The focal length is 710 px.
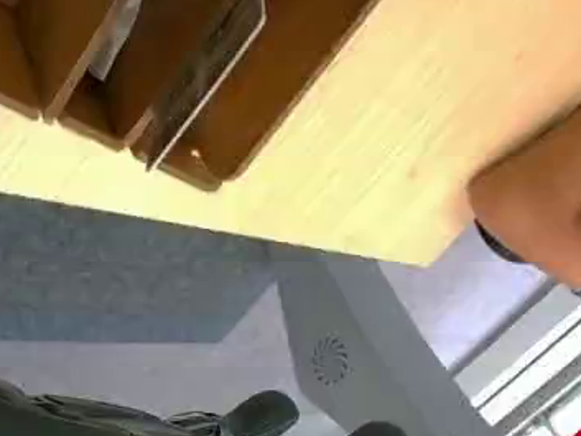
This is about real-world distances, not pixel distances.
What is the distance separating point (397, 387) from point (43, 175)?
0.995 meters

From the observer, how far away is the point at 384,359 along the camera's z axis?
51.84 inches

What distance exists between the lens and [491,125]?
567 millimetres

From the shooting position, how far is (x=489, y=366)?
3354 mm

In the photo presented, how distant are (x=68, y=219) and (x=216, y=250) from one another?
43.3 centimetres

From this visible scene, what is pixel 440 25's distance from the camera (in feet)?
1.473

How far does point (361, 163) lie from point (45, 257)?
1.233m

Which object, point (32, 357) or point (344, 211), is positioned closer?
point (344, 211)

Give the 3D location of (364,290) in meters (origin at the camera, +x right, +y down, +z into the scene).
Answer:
(0.157, 0.151, 1.483)

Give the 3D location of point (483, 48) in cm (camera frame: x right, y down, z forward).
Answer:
(13.5, -11.9, 48.8)

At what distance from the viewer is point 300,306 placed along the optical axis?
1490 mm

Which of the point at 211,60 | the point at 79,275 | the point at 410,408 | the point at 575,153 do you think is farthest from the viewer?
the point at 79,275

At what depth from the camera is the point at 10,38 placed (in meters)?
0.247

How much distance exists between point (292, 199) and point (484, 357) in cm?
306.2

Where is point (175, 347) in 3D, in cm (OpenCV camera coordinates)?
(-33.3, 38.4, 215.1)

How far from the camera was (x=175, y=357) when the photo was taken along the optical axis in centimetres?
219.6

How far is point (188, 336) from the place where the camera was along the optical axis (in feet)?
6.993

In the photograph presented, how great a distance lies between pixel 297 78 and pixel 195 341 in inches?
79.08

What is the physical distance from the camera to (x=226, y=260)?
1928 mm

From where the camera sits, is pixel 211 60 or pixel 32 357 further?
pixel 32 357

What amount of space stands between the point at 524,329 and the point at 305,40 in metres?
3.315

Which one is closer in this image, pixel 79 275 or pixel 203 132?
pixel 203 132

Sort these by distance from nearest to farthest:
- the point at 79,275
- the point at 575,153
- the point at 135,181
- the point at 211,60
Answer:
1. the point at 211,60
2. the point at 135,181
3. the point at 575,153
4. the point at 79,275
